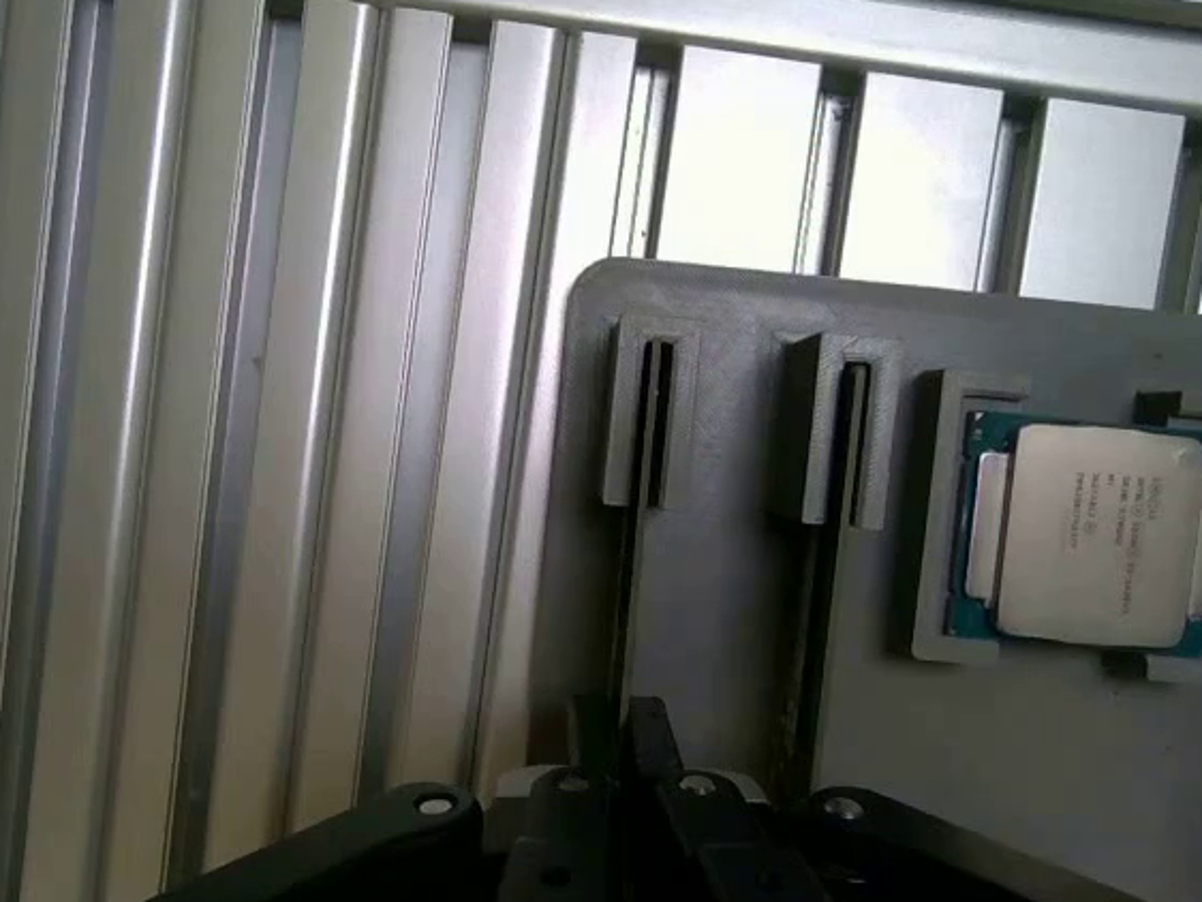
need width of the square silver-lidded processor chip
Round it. 4 centimeters
